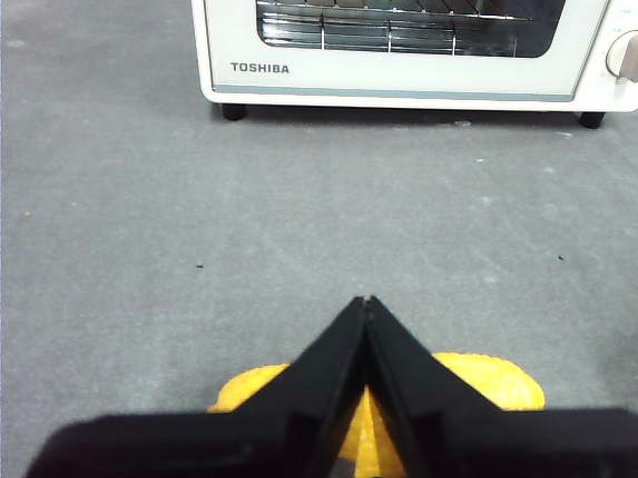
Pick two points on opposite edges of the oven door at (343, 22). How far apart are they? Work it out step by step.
True size ≈ 28.7 cm
Edge pixels: (206, 22), (598, 22)
Size in pixels = 598 − 206 = 392 px
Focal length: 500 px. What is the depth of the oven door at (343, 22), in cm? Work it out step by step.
Distance from the camera = focal length × true size / size in pixels = 500 × 28.7 / 392 = 36.6 cm
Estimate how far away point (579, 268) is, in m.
0.32
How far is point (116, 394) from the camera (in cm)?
22.3
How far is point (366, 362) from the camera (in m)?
0.11
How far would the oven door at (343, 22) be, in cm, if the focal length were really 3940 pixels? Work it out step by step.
Distance from the camera = focal length × true size / size in pixels = 3940 × 28.7 / 392 = 288.5 cm
